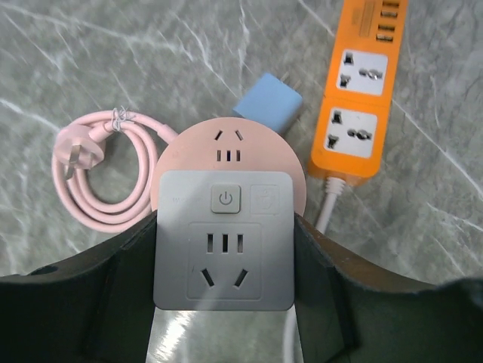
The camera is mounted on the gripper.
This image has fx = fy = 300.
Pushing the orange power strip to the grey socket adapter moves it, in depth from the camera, closer
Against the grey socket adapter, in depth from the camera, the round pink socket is farther.
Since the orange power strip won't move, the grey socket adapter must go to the right in the image to meet it.
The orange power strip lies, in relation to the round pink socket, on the right side of it in the image.
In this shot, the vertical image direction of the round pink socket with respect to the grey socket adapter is up.
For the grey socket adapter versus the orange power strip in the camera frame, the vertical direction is down.
